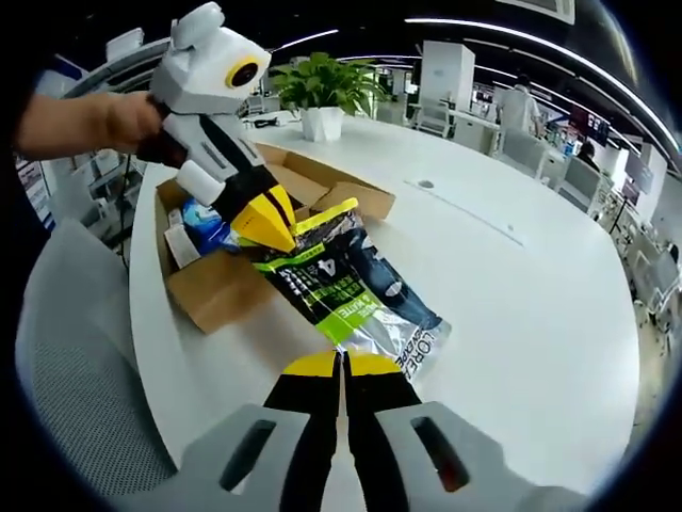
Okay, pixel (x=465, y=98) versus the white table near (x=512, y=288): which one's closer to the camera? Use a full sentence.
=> Between pixel (x=465, y=98) and the white table near (x=512, y=288), the one closer to the camera is the white table near (x=512, y=288).
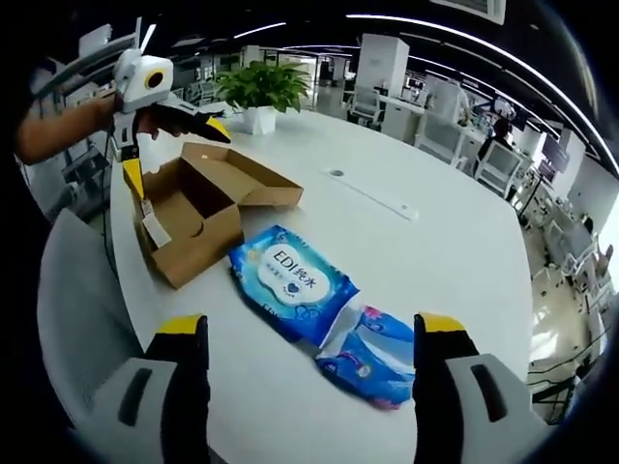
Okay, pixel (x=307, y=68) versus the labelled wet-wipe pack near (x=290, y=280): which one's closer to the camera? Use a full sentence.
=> Between pixel (x=307, y=68) and the labelled wet-wipe pack near (x=290, y=280), the one closer to the camera is the labelled wet-wipe pack near (x=290, y=280).
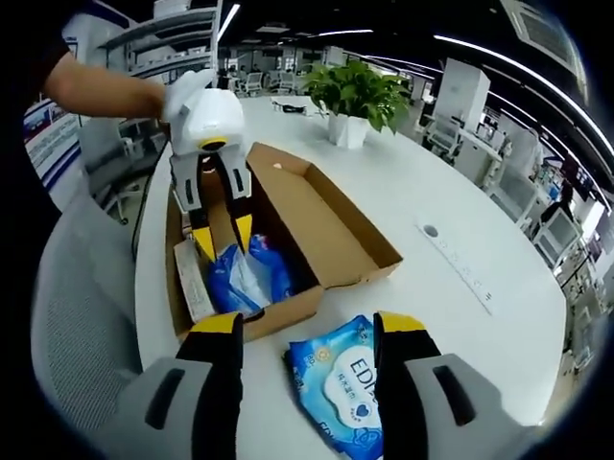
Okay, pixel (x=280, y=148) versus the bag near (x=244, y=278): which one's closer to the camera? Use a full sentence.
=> Between pixel (x=280, y=148) and the bag near (x=244, y=278), the one closer to the camera is the bag near (x=244, y=278).
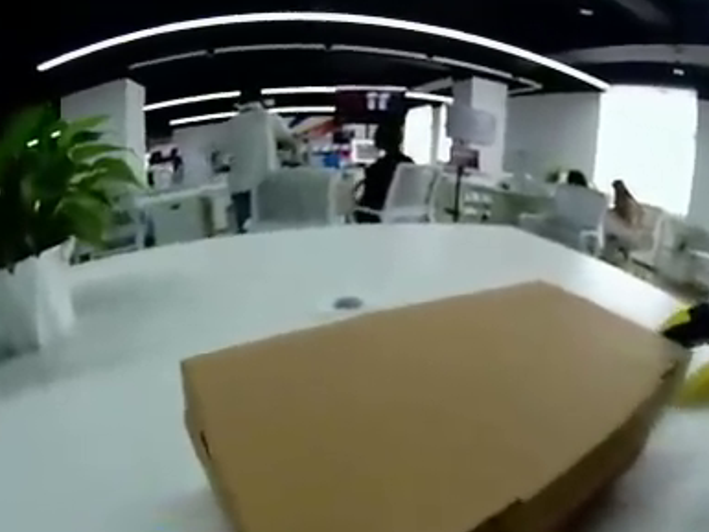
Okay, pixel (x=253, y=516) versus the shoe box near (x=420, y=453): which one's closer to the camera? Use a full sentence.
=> Between pixel (x=253, y=516) and the shoe box near (x=420, y=453), the one closer to the camera is pixel (x=253, y=516).
